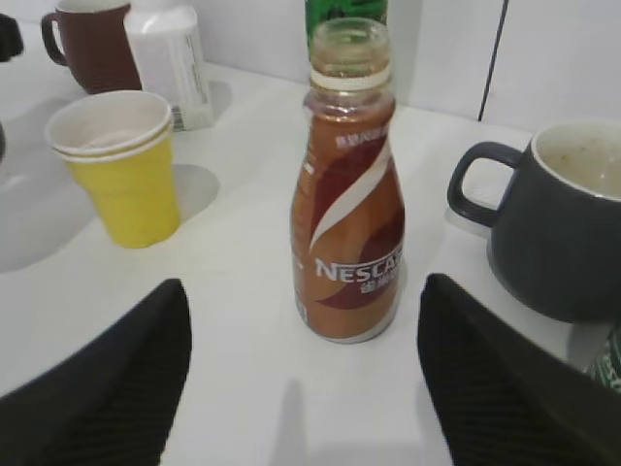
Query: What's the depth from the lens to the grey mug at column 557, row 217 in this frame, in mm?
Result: ~208 mm.
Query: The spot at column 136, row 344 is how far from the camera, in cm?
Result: ~8.8 cm.
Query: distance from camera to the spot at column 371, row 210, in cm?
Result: ~18.4 cm.
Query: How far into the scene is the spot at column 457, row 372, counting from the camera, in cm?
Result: ~9.7 cm.
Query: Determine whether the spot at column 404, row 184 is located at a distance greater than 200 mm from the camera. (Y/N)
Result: Y.
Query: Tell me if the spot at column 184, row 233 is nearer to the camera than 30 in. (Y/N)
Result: Y.
